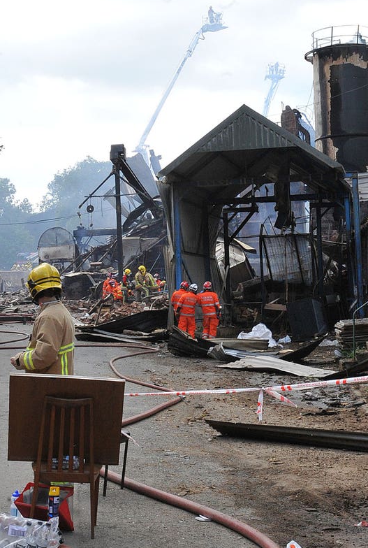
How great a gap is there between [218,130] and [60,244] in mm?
33582

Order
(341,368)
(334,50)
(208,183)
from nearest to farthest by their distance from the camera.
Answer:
(341,368) < (208,183) < (334,50)

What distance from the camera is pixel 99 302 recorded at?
93.9 ft

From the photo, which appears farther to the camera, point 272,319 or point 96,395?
point 272,319

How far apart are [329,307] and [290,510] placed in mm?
18423

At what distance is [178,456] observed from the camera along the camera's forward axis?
7357mm

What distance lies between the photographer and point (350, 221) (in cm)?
2247

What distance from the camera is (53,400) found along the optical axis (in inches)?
180

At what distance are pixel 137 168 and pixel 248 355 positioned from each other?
52522 mm

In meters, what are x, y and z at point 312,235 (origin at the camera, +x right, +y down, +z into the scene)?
(4.35, -1.31, 24.11)

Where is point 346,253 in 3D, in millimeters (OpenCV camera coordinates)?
(5413, -689, 23810)

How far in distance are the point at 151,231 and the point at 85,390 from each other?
3971 cm

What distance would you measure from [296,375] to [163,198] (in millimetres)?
10392

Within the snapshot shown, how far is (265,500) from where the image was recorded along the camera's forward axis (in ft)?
19.4

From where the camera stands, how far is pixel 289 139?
65.5 feet

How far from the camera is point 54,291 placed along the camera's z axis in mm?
5141

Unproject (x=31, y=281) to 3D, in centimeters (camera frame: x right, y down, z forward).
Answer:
(-109, 5, 510)

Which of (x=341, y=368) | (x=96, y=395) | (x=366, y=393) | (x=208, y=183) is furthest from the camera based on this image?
(x=208, y=183)

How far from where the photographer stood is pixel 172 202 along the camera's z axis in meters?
21.7

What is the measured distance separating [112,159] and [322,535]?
28.4 meters

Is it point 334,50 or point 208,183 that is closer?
point 208,183

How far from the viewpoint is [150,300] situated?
30.2 metres

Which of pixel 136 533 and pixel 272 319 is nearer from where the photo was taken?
pixel 136 533
